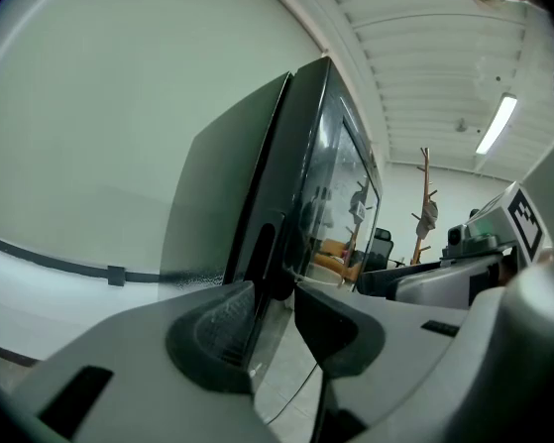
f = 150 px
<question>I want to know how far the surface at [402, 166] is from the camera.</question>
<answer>Approximately 270.1 cm.</answer>
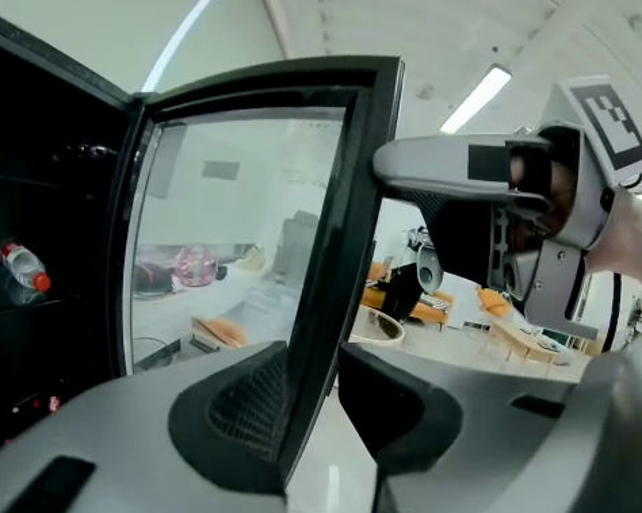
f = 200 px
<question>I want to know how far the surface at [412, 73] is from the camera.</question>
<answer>Approximately 169.5 cm.</answer>
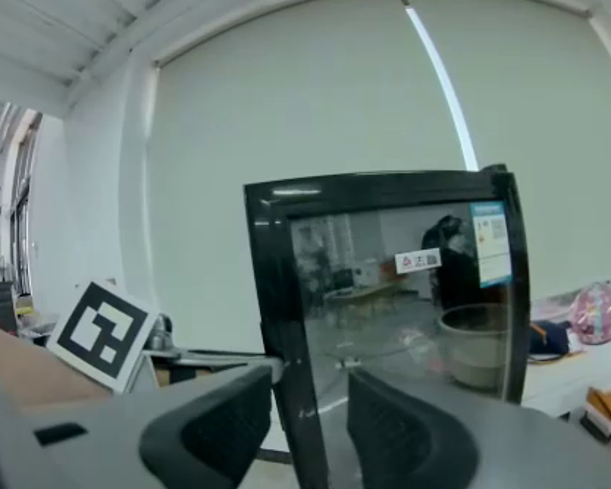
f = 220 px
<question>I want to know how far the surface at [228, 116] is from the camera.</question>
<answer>Approximately 111.8 cm.</answer>
